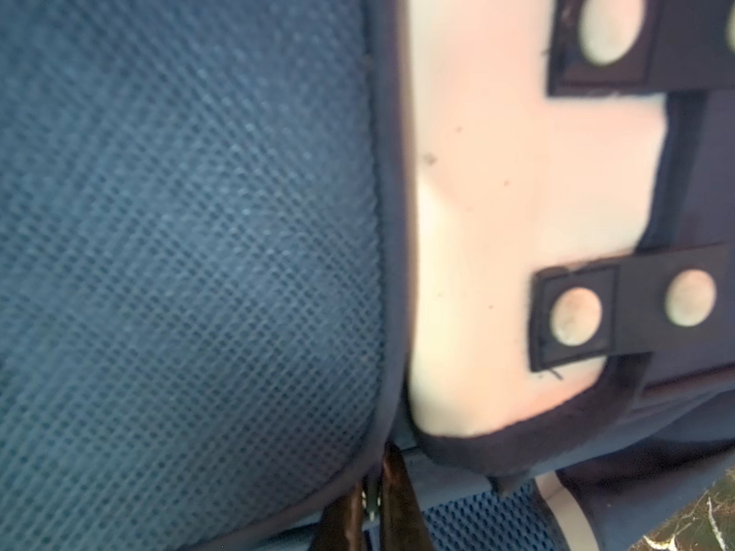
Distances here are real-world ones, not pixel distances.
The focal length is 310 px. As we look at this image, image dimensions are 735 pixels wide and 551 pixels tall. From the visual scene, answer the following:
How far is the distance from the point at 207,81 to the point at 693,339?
123 millimetres

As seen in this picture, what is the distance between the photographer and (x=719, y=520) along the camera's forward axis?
0.861 ft

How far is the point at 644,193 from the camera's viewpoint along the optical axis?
0.070 metres

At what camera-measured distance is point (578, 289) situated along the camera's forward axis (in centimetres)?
7.1

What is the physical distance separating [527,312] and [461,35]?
55 millimetres

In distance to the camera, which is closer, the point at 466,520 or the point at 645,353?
the point at 645,353

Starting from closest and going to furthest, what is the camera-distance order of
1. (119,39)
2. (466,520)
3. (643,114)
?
(119,39) < (643,114) < (466,520)

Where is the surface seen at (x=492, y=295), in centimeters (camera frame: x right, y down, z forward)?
(2.8, 0.4, 6.9)

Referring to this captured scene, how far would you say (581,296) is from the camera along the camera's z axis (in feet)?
0.234

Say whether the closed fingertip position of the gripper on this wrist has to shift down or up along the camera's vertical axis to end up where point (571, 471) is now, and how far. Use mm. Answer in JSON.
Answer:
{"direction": "down", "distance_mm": 22}

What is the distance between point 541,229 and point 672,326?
0.047 meters

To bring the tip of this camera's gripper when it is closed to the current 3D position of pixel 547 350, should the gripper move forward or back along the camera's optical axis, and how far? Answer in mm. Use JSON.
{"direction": "back", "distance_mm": 18}

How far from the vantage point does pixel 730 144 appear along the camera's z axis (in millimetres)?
71

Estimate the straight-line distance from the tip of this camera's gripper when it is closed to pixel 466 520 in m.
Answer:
0.053

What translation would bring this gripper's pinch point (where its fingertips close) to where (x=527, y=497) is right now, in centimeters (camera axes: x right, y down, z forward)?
(6.3, 2.9, 2.6)

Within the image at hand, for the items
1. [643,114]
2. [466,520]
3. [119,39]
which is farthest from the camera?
[466,520]

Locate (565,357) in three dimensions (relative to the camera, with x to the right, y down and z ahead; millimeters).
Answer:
(50, 19, 77)

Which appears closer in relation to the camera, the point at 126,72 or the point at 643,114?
the point at 126,72

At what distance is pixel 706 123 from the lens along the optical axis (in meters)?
0.067

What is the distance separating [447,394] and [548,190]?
1.89 inches

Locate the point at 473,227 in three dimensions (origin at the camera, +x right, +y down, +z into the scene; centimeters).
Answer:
(2.1, -0.9, 6.3)

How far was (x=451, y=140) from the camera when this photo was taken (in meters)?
0.057

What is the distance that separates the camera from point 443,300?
0.067 m

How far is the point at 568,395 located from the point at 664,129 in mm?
63

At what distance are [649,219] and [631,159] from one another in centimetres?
1.6

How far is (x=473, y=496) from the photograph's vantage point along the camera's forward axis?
0.114 meters
